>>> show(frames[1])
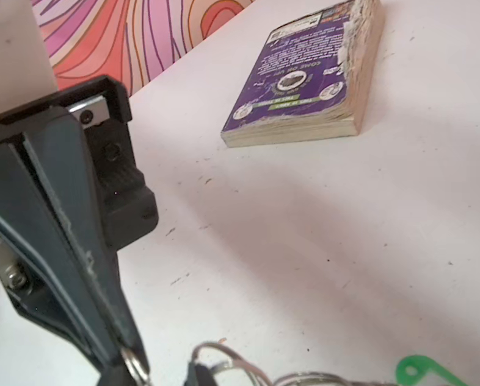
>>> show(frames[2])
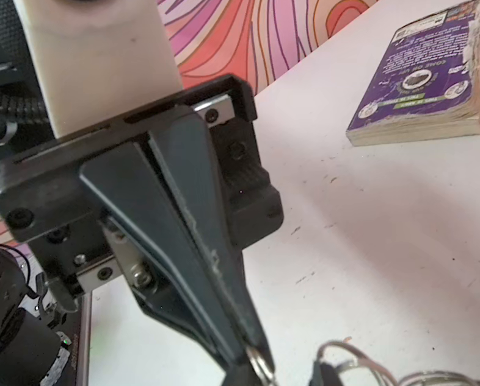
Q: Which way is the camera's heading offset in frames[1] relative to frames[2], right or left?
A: Right.
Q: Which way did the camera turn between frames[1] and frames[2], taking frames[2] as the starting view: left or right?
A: Right.
